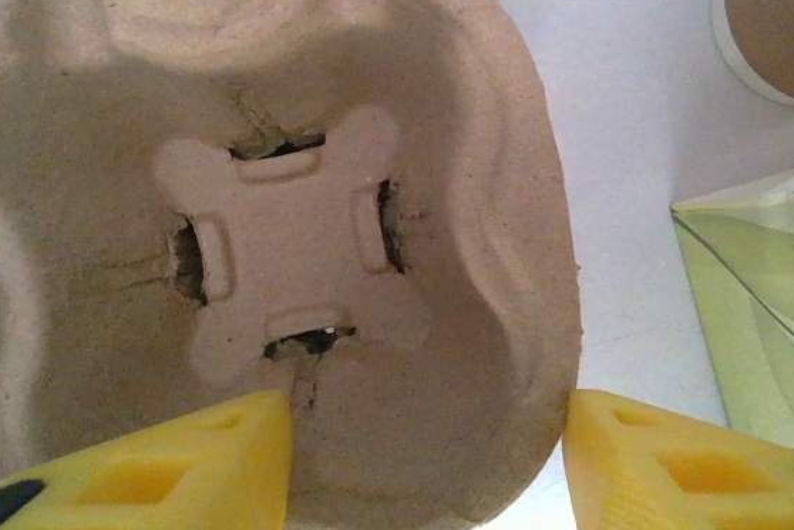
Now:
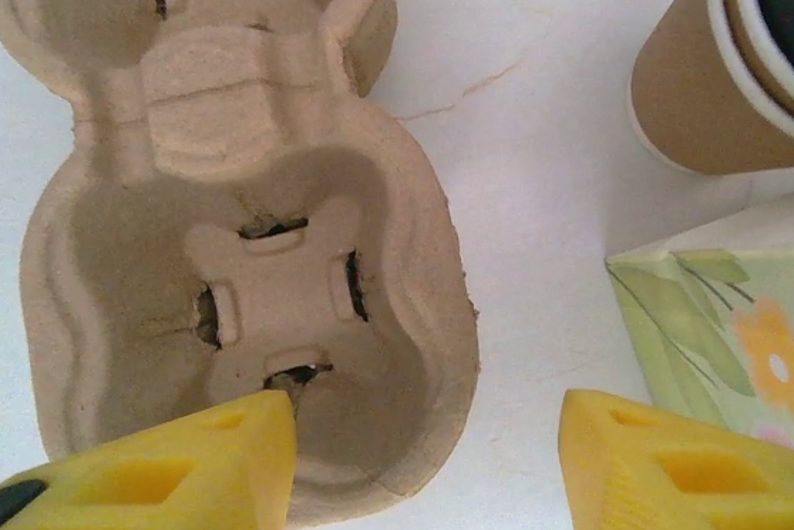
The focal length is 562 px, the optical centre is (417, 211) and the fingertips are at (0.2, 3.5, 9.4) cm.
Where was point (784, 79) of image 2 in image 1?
out of view
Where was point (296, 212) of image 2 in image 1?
[311, 126]
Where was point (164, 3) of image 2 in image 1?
out of view
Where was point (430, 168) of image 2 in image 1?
[529, 58]
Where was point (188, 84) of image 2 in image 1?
out of view
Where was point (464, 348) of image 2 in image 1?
[570, 321]
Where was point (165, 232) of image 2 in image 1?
[127, 146]
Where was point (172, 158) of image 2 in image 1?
[136, 27]
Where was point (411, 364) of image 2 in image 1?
[479, 337]
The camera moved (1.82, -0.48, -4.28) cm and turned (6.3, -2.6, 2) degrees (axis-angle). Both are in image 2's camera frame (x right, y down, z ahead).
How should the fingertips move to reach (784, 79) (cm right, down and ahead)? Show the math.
Match in image 1: out of view, so can't triangulate
Estimated depth: about 12.2 cm
Right of the camera = (x - centre x) * depth / focal length = (784 - 417) * 12.2 / 562 = 8.0 cm
Down from the camera = (y - centre y) * depth / focal length = (79 - 211) * 12.2 / 562 = -2.9 cm
From the fingertips = (right, down, depth) - fingertips = (8.0, -2.9, 12.2) - (0.2, 3.5, 9.4) = (7.8, -6.4, 2.8) cm
Between the fingers? no
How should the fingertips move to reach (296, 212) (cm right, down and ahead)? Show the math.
Match in image 1: (311, 126)
Lens distortion: small
With the camera's turn undone = (311, 126) rotated by (-6.3, 2.6, -2) degrees = (336, 192)
Shift in x = 336 - 296 = 40 px
Pixels from centre = 336 - 417 = -81 px
Depth = (focal length * move right - pixels from centre * move ahead) / shift = (562 * 1.82 - (-81) * (-4.28)) / 40 = (1022.84 - 346.68) / 40 = 676.16 / 40 = 16.9 cm
Right of the camera = (x - centre x) * depth / focal length = (296 - 417) * 16.9 / 562 = -3.6 cm
Down from the camera = (y - centre y) * depth / focal length = (212 - 211) * 16.9 / 562 = 0.0 cm
From the fingertips = (right, down, depth) - fingertips = (-3.6, 0.0, 16.9) - (0.2, 3.5, 9.4) = (-3.8, -3.5, 7.5) cm
Between the fingers? no
